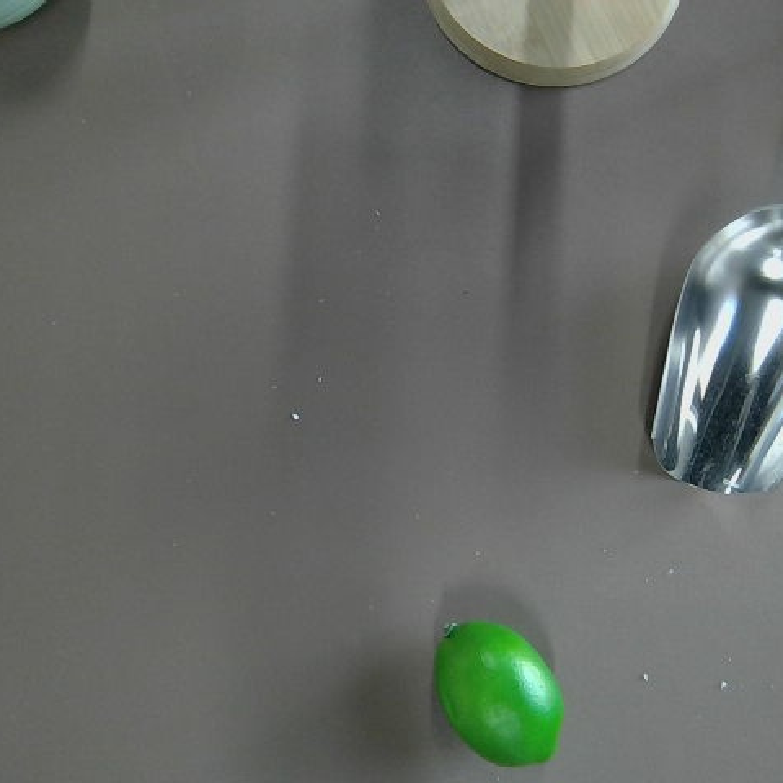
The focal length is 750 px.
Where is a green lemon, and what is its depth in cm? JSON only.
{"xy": [499, 695], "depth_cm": 34.2}
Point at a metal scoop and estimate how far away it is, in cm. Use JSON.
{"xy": [764, 369], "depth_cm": 38.1}
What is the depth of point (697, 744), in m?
0.385
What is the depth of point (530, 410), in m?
0.401
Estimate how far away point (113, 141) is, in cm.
41.3
